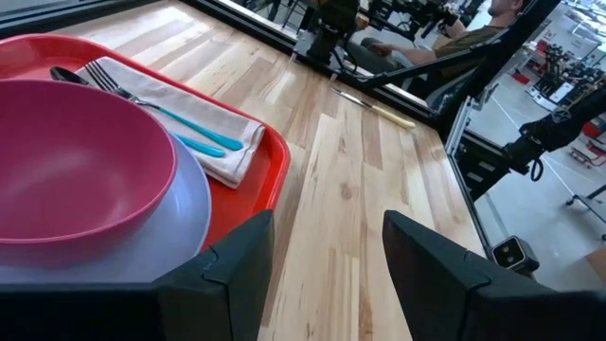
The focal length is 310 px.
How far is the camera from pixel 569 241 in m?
2.446

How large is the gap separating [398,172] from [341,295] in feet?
0.961

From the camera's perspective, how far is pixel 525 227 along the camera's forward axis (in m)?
2.311

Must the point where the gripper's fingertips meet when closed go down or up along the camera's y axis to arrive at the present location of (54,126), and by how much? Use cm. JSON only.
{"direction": "up", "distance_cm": 5.7}

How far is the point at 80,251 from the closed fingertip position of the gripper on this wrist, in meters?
0.178

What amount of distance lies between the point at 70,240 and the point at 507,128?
12.500ft

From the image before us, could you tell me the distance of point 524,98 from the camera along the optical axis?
4.564 m

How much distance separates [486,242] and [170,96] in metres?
0.528

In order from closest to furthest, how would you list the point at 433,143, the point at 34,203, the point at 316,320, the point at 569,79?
the point at 34,203, the point at 316,320, the point at 433,143, the point at 569,79

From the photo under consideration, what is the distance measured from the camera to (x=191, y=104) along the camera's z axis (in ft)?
1.357

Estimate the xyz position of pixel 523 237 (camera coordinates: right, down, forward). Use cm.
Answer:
(158.2, 46.6, 220.3)

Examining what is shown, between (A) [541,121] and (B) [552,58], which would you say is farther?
(B) [552,58]

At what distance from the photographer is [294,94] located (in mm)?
600

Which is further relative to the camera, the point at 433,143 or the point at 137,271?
the point at 433,143

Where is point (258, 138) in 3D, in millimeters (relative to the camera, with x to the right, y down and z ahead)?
(-64, -46, 417)

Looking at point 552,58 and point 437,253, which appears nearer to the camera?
point 437,253

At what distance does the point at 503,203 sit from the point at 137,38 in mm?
2754

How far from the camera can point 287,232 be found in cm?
34.8

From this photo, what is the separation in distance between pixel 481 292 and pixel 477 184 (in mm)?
881

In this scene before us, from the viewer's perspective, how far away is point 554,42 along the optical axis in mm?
4189

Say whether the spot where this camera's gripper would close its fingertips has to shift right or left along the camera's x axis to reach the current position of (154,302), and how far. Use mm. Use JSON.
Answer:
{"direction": "left", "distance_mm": 28}

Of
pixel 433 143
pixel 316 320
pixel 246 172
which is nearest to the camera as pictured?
pixel 316 320

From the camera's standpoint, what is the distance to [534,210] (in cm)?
259.4

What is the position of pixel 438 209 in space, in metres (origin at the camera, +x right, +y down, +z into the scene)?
(0.225, 0.062, 0.514)

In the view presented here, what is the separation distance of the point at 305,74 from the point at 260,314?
658mm

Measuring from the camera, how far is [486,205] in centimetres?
231.9

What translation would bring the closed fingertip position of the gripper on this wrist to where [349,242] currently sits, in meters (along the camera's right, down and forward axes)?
(0.045, 0.066, 0.267)
